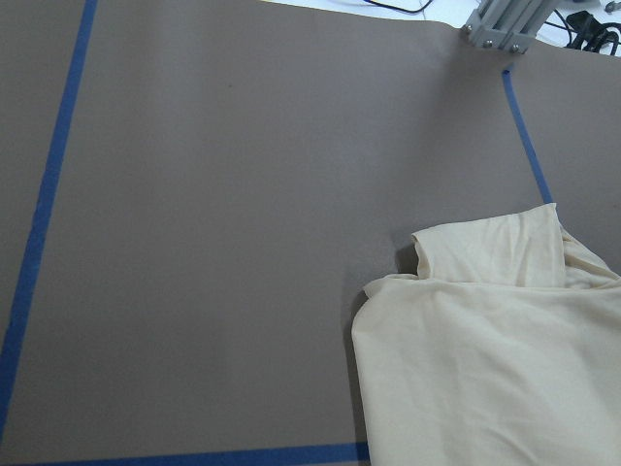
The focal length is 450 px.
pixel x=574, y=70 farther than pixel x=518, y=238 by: 14 cm.
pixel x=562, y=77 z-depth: 48 cm.
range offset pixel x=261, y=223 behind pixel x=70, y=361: 7 cm.
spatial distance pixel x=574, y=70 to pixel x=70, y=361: 55 cm.
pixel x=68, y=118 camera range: 33 cm.
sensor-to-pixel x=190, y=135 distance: 34 cm.
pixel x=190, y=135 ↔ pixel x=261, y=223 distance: 9 cm.
